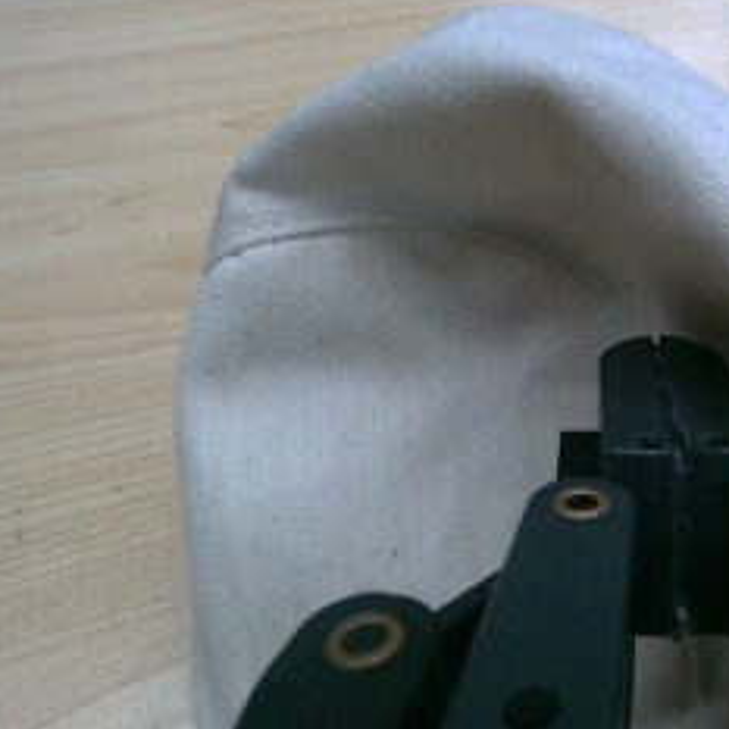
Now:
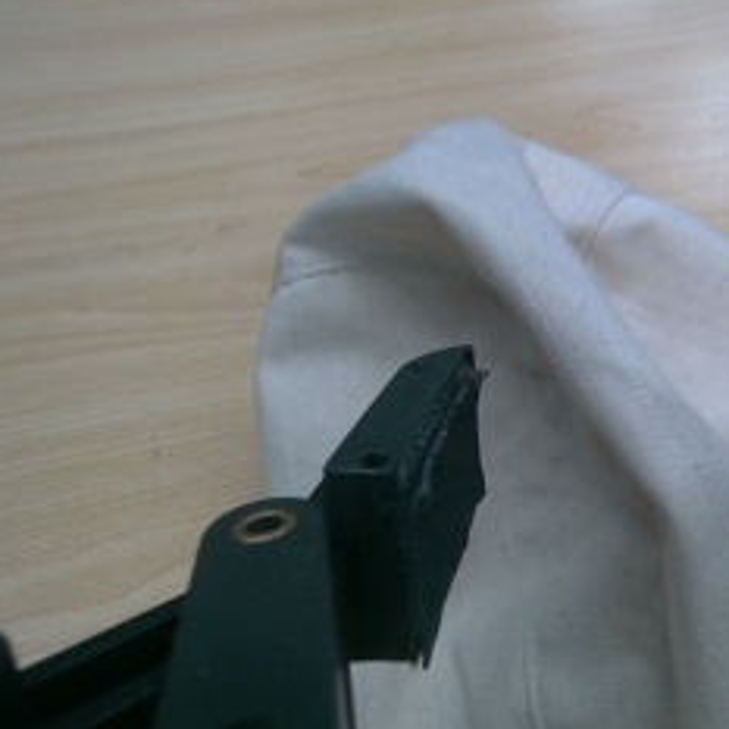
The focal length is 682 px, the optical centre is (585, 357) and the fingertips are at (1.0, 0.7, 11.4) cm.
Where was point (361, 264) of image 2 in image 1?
[361, 222]
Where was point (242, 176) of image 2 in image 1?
[145, 131]
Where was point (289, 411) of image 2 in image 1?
[240, 464]
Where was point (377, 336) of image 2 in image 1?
[385, 339]
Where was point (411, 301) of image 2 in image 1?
[439, 284]
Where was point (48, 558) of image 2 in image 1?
out of view
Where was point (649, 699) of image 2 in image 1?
out of view
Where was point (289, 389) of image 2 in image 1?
[239, 427]
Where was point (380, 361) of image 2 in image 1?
[391, 379]
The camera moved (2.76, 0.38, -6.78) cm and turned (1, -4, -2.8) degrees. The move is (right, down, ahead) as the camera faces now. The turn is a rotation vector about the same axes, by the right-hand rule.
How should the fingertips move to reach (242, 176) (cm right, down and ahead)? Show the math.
Same point in image 1: (145, 131)
Lens distortion: small
Without the rotation = (145, 131) rotated by (-1, 4, 2.8) degrees = (222, 134)
Disparity in y = 134 − 176 = -42 px
Pixels from centre = 134 − 357 = -223 px
Depth = (focal length × move down − pixels from centre × move ahead) / disparity = (682 × 0.38 − (-223) × (-6.78)) / (-42) = (259.16 − 1511.94) / (-42) = -1252.78 / (-42) = 29.8 cm
Right of the camera = (x − centre x) × depth / focal length = (242 − 585) × 29.8 / 682 = -15.0 cm
Down from the camera = (y − centre y) × depth / focal length = (176 − 357) × 29.8 / 682 = -7.9 cm
From the fingertips = (right, down, depth) − fingertips = (-15.0, -7.9, 29.8) − (1.0, 0.7, 11.4) = (-16.0, -8.6, 18.4) cm
Between the fingers? no
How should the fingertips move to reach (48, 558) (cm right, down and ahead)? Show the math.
Same point in image 1: out of view, so can't triangulate
Estimated depth ≈ 19.7 cm
Right of the camera ≈ -15.7 cm
Down from the camera ≈ 5.9 cm
From the fingertips = (right, down, depth) − fingertips = (-15.7, 5.9, 19.7) − (1.0, 0.7, 11.4) = (-16.7, 5.2, 8.3) cm
Between the fingers? no
